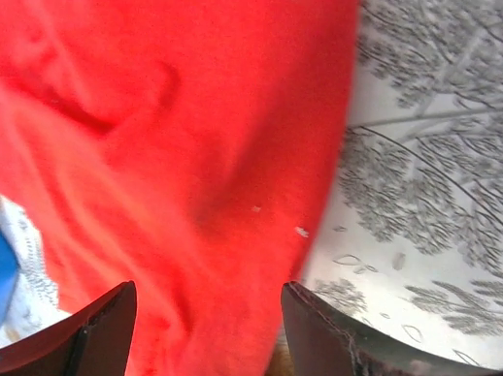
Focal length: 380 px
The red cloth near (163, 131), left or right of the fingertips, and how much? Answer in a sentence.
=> With respect to the gripper tips, the lateral displacement of the red cloth near (163, 131) is 2 cm to the left.
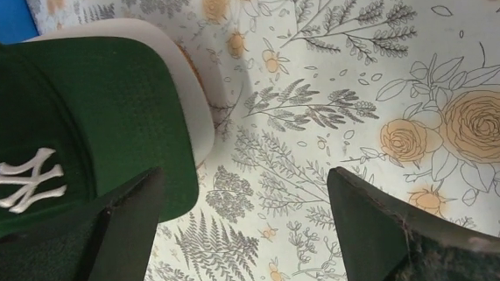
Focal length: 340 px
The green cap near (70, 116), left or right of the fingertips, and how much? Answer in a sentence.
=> With respect to the gripper tips, the lateral displacement of the green cap near (70, 116) is 11 cm to the left.
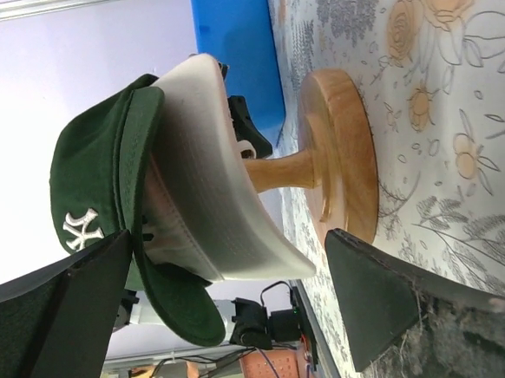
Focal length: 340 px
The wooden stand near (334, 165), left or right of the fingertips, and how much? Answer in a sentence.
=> With respect to the gripper tips, the lateral displacement of the wooden stand near (334, 165) is 7 cm to the right.
